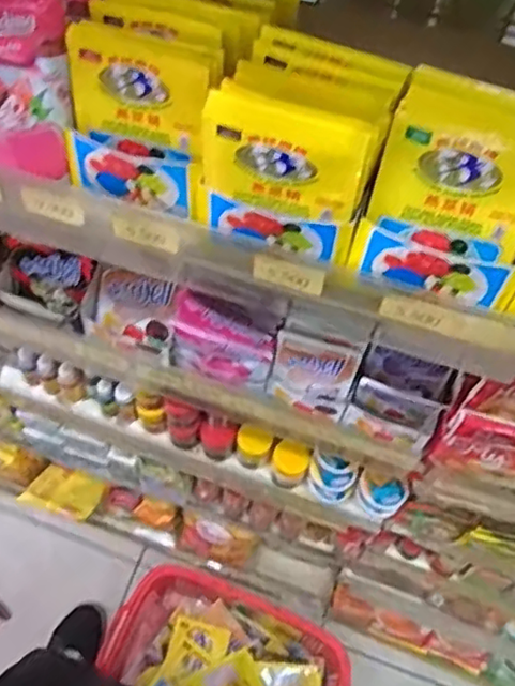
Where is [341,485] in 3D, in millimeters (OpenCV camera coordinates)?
(102, 171, 854)

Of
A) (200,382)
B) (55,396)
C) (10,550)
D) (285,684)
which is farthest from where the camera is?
(10,550)

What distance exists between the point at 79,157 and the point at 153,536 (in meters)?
1.125

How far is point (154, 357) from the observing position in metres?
0.693

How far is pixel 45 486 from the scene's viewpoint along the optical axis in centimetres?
139.2

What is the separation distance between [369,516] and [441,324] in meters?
0.467

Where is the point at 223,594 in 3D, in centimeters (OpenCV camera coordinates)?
(-6.9, 48.1, 137.1)

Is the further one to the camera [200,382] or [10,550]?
[10,550]

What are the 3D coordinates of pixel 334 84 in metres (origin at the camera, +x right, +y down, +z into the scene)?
(0.050, -0.168, 0.410)

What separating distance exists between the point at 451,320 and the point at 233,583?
1054 millimetres

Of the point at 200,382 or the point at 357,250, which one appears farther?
the point at 200,382

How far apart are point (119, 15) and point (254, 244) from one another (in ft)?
0.616

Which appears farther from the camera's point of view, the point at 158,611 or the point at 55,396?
the point at 158,611

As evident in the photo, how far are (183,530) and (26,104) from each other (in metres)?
1.099

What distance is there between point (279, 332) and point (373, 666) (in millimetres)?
1081

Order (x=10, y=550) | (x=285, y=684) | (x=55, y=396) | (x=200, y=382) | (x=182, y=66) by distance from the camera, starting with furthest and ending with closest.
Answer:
(x=10, y=550) > (x=285, y=684) > (x=55, y=396) > (x=200, y=382) > (x=182, y=66)

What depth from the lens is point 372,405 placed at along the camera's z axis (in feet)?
2.225

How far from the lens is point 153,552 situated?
1524mm

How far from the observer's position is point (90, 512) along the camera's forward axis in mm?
1366

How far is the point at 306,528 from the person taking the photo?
3.637 feet

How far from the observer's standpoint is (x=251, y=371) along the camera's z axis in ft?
2.131

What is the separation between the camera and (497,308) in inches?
17.61

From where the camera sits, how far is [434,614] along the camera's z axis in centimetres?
123.8
